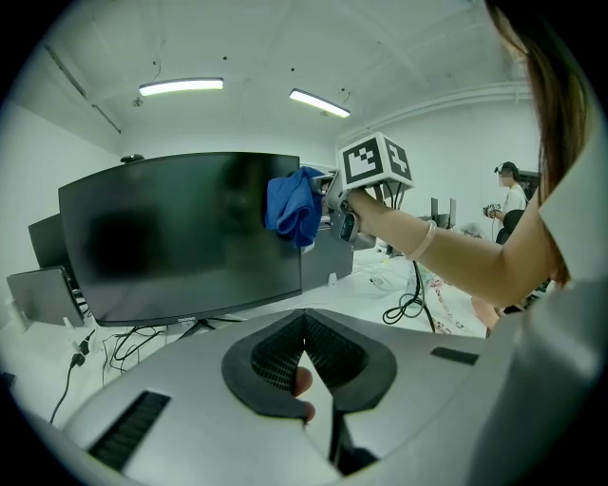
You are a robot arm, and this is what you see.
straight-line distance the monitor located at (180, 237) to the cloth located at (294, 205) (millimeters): 230
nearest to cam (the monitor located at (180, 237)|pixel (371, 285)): monitor located at (180, 237)
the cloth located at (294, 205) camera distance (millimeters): 255
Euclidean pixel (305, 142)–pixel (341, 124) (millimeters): 1033
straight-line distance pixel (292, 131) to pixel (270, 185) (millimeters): 3579
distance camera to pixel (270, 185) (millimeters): 275
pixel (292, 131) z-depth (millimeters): 2884
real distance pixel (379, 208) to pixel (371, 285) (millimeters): 487
